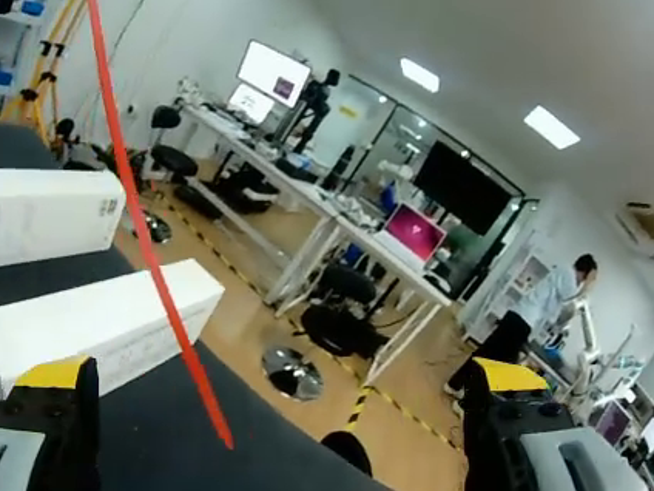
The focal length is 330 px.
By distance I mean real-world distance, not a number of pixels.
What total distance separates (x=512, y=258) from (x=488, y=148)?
208.7 cm

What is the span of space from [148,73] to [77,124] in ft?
2.612

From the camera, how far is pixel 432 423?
1.978 meters

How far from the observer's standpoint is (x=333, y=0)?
3.261 meters

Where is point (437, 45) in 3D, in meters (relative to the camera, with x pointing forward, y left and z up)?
(2.958, -1.297, 2.146)

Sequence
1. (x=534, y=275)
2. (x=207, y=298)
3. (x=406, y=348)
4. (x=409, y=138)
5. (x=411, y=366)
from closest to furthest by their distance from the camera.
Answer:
(x=207, y=298)
(x=411, y=366)
(x=406, y=348)
(x=534, y=275)
(x=409, y=138)

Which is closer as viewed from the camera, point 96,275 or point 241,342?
point 96,275

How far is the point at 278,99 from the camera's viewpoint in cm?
232.3

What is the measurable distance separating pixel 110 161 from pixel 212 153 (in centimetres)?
181.6

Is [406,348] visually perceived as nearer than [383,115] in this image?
Yes

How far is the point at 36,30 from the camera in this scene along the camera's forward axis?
1.012 metres

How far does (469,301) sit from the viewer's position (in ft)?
14.920

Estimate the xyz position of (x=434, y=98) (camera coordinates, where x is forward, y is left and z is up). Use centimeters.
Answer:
(474.9, -182.6, 235.2)

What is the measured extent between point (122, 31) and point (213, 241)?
1.873 meters

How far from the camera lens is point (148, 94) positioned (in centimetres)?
243.6

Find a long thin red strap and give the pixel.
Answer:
(138, 218)

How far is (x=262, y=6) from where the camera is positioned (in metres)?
2.860

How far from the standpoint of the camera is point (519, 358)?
7.207 ft
